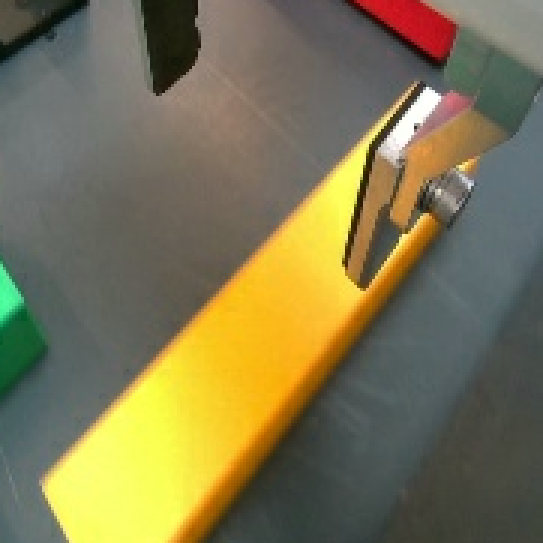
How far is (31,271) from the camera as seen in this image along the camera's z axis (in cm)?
20.8

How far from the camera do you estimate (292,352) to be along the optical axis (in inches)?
6.40

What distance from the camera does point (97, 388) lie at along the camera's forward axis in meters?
0.19

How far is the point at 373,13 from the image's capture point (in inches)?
11.46

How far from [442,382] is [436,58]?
0.15 m

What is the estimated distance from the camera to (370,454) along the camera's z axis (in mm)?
188

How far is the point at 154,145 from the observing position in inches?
9.55

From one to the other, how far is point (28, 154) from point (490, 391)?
0.757 ft

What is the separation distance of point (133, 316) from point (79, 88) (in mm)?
118

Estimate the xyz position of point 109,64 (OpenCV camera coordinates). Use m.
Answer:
(-0.095, -0.092, 0.265)

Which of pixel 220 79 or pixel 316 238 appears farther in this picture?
pixel 220 79

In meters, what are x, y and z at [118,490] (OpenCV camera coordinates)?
(-0.046, 0.050, 0.140)

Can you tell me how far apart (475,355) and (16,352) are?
0.627 ft

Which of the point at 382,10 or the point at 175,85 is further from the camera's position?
the point at 382,10

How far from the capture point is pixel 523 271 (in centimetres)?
22.7

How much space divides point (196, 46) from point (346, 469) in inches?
5.37

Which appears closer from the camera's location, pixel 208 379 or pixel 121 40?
pixel 208 379

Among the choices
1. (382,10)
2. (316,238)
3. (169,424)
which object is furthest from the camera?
(382,10)

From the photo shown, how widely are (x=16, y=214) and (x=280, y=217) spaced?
130 millimetres

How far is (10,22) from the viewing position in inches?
10.45

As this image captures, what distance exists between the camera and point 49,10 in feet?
0.89

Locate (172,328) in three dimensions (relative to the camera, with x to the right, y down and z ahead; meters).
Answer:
(-0.043, 0.019, 0.202)

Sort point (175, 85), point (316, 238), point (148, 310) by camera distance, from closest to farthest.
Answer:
1. point (316, 238)
2. point (148, 310)
3. point (175, 85)
